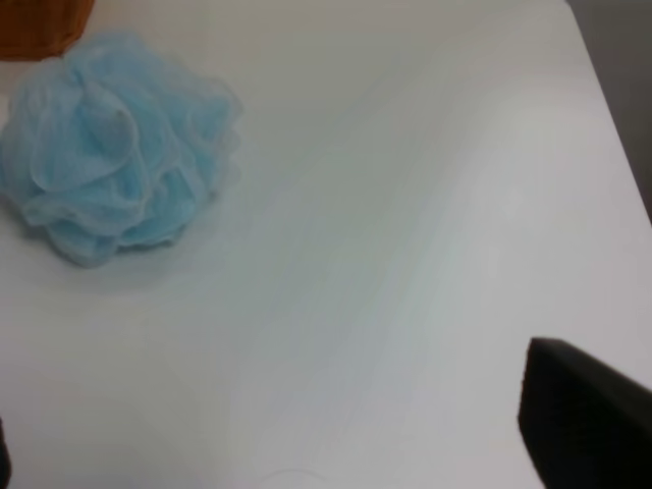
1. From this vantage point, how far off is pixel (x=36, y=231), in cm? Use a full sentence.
Pixel (x=36, y=231) is at a depth of 35.0 cm.
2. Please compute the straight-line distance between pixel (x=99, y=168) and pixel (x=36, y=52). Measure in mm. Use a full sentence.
A string stretched from pixel (x=99, y=168) to pixel (x=36, y=52) would measure 158 mm.
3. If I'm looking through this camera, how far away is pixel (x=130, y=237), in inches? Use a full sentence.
From the lens, pixel (x=130, y=237) is about 12.7 in away.
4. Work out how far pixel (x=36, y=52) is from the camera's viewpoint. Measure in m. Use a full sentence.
From the viewpoint of this photo, pixel (x=36, y=52) is 0.393 m away.
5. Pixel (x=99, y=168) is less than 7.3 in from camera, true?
no
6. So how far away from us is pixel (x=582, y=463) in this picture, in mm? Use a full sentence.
The depth of pixel (x=582, y=463) is 97 mm.
